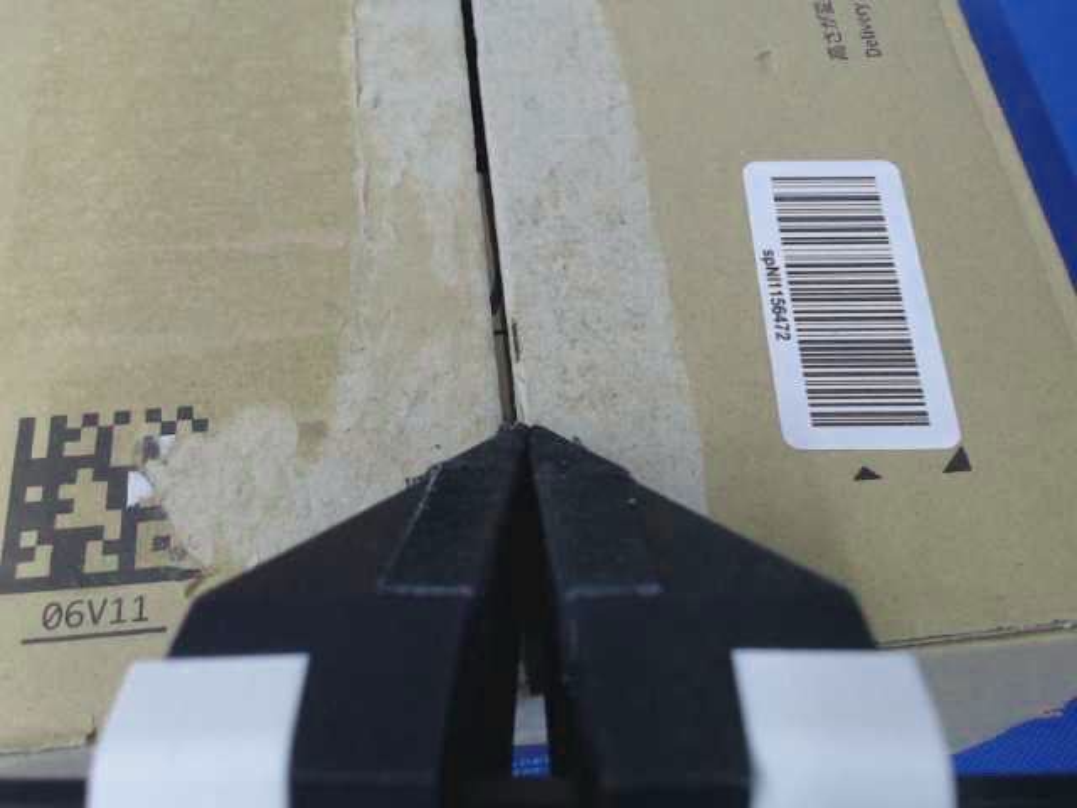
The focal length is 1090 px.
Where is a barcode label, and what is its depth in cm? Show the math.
Pixel: (852, 293)
Edges: (765, 318), (928, 294)
Apparent size = √((928 - 765)² + (318 - 294)²) = 165 px
Physical size ≈ 2.9 cm
Distance = focal length × physical size / apparent size = 1090 × 2.9 / 165 = 19.2 cm
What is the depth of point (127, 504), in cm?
16.3
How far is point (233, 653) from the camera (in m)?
0.085
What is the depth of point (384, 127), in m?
0.198
